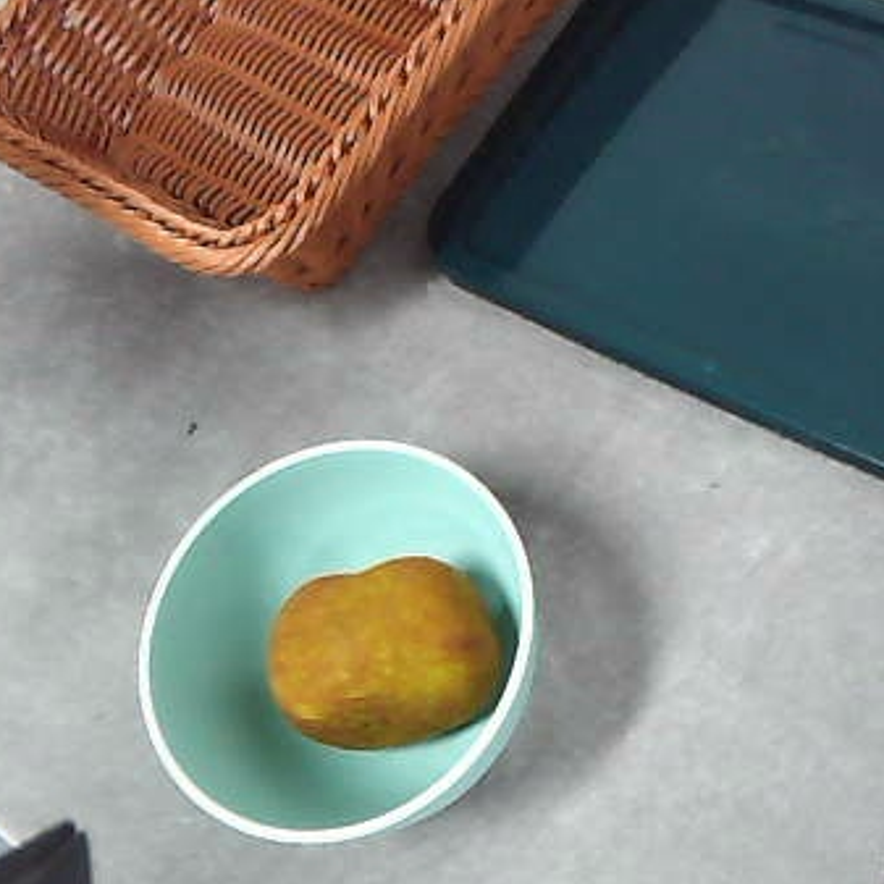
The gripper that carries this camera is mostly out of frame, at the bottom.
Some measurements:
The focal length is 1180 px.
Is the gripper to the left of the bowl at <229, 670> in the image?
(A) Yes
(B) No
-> (B) No
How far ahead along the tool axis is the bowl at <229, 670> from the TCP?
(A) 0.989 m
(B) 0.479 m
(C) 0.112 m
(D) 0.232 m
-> (D) 0.232 m
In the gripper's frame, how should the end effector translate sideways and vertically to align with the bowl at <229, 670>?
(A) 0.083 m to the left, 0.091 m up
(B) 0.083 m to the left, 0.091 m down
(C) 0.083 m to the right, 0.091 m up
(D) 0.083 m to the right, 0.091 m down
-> (B) 0.083 m to the left, 0.091 m down
